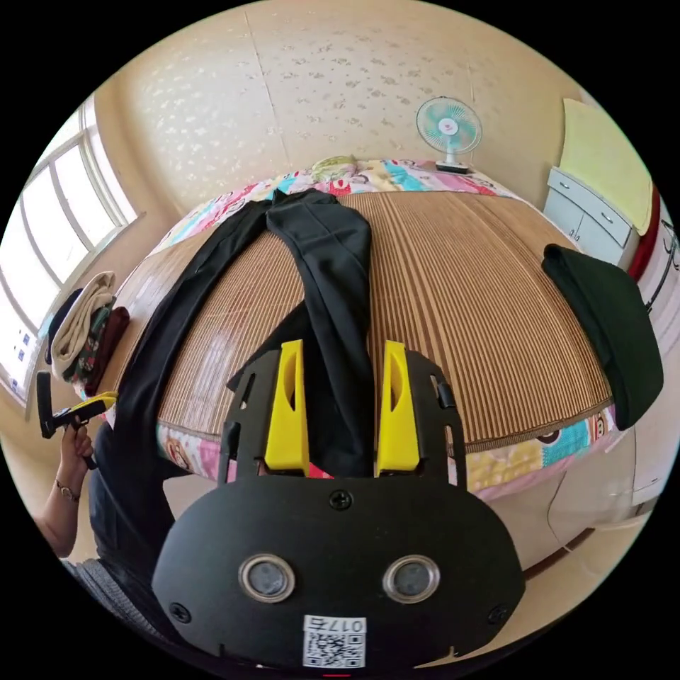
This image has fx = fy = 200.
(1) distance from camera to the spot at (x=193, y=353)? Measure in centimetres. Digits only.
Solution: 28.0
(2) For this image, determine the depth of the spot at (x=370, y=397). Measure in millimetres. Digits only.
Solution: 200
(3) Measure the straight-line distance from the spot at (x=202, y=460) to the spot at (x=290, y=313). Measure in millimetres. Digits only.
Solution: 235
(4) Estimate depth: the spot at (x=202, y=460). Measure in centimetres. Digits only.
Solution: 19.1
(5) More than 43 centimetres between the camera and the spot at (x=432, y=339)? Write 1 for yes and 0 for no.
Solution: 0
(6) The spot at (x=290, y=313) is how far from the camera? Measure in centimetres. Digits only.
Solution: 28.0
